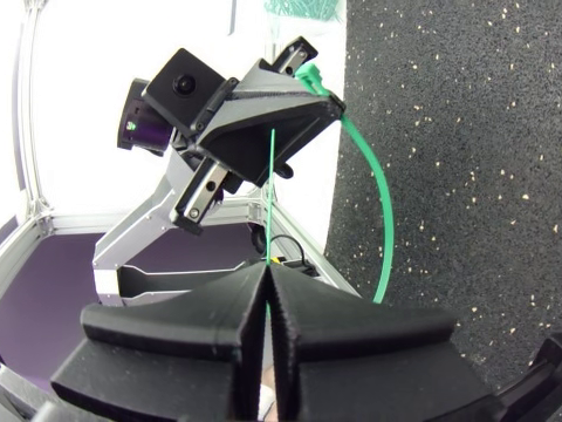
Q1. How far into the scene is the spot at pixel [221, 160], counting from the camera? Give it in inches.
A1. 5.9

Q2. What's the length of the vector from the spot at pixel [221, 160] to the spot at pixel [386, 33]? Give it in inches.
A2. 11.8

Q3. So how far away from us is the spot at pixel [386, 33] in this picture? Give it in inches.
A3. 10.9

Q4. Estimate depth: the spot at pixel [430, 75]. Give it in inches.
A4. 9.2

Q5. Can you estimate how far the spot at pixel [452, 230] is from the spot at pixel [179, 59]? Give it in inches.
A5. 11.5

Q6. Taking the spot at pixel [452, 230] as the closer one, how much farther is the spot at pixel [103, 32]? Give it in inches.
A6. 9.7

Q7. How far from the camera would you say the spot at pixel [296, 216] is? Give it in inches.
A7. 26.0

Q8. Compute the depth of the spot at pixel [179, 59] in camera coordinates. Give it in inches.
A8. 6.0

